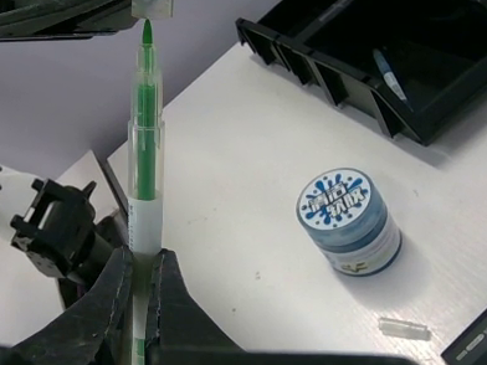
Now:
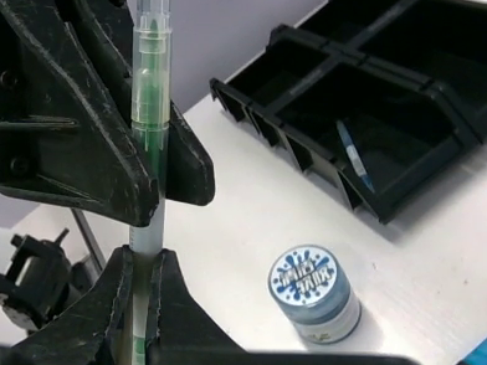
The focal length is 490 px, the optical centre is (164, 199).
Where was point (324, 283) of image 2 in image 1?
[357, 205]
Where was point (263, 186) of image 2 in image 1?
[295, 125]
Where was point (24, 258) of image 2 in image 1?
[46, 203]
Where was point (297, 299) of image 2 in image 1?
[327, 224]
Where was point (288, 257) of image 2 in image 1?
[318, 183]
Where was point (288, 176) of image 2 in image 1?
[322, 113]
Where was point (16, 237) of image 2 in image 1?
[37, 181]
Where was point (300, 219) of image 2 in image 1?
[334, 153]
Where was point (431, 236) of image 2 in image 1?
[481, 156]
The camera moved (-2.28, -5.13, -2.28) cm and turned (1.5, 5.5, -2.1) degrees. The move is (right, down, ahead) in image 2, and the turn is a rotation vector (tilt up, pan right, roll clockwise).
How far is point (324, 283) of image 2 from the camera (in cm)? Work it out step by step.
Same point in image 1: (357, 205)
Lens distortion: small
With the camera's turn undone = (357, 205) rotated by (-1.5, -5.5, 2.1) degrees = (304, 223)
Shift in y = 223 − 283 = -60 px
Pixels from centre = 223 − 199 = 24 px
Depth = (focal length × move down − pixels from centre × move ahead) / shift = (490 × (-5.13) − 24 × (-2.28)) / (-60) = (-2513.7 − (-54.72)) / (-60) = -2458.98 / (-60) = 41.0 cm
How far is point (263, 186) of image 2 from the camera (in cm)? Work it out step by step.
Same point in image 1: (295, 125)
Lens distortion: small
With the camera's turn undone = (295, 125) rotated by (-1.5, -5.5, 2.1) degrees = (248, 143)
Shift in y = 143 − 186 = -43 px
Pixels from centre = 143 − 199 = -56 px
Depth = (focal length × move down − pixels from centre × move ahead) / shift = (490 × (-5.13) − (-56) × (-2.28)) / (-43) = (-2513.7 − 127.68) / (-43) = -2641.38 / (-43) = 61.4 cm
